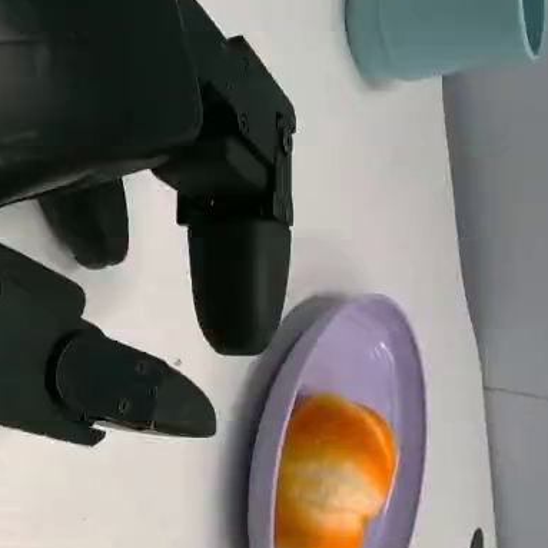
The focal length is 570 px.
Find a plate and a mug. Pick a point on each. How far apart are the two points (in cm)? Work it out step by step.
Plate: at (346, 356), depth ≈ 32.3 cm
Mug: at (445, 5), depth ≈ 27.5 cm
Offset in the image plane ≈ 18.4 cm
Depth offset = 32.3 − 27.5 = 4.8 cm
Straight-line distance = √(offset in the image plane² + depth offset²) = √(18.4² + 4.8²) = 19.0 cm
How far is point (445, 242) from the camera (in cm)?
47.2
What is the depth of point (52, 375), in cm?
10.0
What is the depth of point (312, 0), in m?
0.298
